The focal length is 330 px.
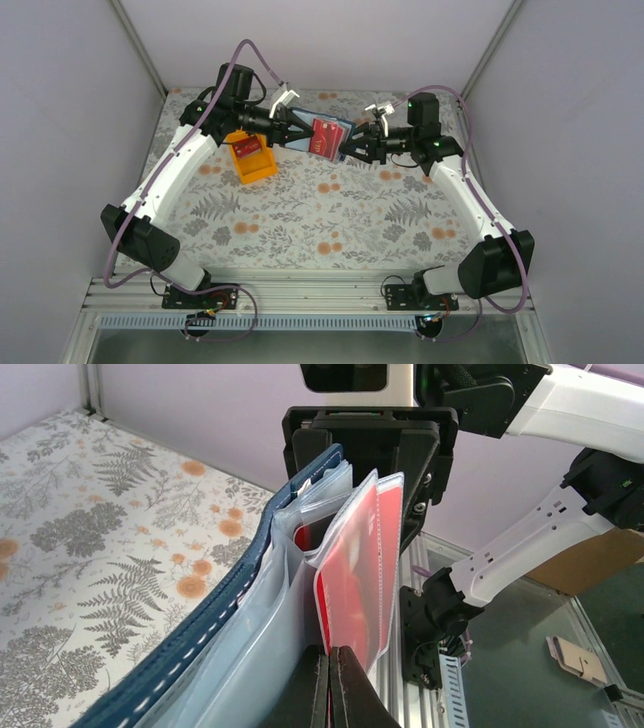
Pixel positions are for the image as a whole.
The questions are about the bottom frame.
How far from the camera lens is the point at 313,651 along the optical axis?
0.086m

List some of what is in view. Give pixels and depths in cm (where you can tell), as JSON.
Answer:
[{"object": "card", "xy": [357, 577]}, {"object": "blue cover", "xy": [221, 615], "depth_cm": 6.7}]

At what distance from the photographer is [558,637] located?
2.376 ft

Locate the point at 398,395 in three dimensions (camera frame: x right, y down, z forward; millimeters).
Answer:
(43, -84, 184)

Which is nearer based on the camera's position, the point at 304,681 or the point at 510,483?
the point at 304,681

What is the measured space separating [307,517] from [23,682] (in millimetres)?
435

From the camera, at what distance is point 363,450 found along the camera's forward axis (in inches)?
7.25

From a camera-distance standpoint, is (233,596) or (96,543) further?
(96,543)

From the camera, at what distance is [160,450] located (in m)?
0.672

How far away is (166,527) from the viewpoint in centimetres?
55.0

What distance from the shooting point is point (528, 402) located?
9.76 inches

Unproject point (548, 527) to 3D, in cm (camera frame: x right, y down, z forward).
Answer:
(27.5, -2.1, 39.8)

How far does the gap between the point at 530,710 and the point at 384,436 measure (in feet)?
2.092

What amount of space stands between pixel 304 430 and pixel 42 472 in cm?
57.0

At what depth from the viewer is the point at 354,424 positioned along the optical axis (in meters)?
0.177

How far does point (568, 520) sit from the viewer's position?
1.248 feet

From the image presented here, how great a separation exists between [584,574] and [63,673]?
1083 mm

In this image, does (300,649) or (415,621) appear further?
(415,621)
